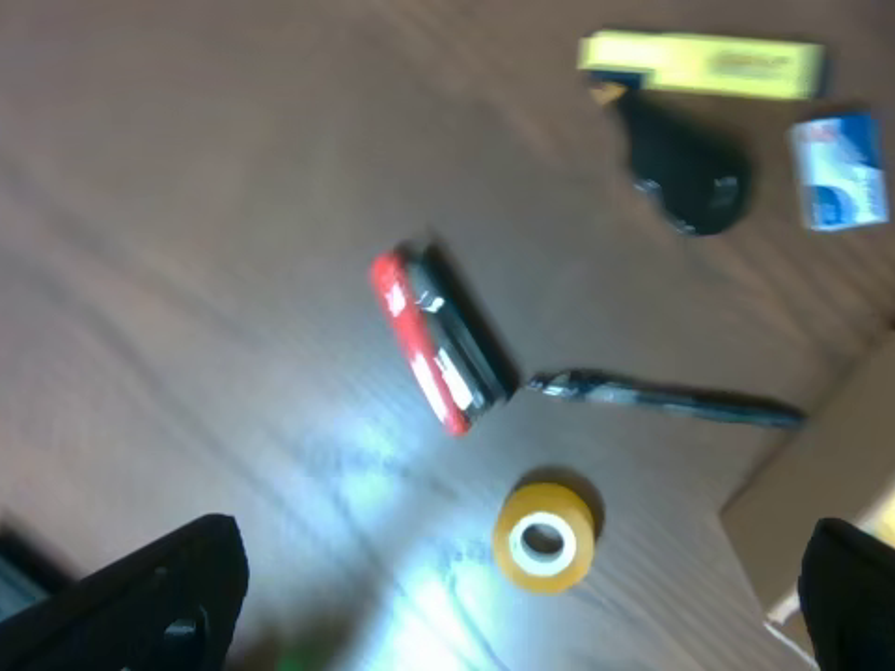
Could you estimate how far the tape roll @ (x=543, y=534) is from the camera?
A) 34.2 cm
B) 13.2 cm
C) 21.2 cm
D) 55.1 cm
A
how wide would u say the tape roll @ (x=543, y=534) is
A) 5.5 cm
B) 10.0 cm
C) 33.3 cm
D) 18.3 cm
A
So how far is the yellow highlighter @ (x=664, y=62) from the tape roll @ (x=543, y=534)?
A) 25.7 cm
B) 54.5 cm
A
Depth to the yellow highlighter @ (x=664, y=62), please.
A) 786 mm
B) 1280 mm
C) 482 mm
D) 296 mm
D
